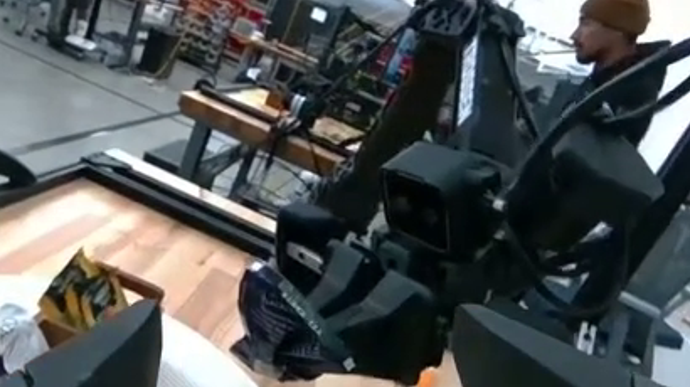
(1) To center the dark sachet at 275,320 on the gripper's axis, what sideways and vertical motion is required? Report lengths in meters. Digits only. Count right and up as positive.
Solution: (-0.008, -0.061)
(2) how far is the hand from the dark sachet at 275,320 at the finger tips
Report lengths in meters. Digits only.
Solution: 0.132
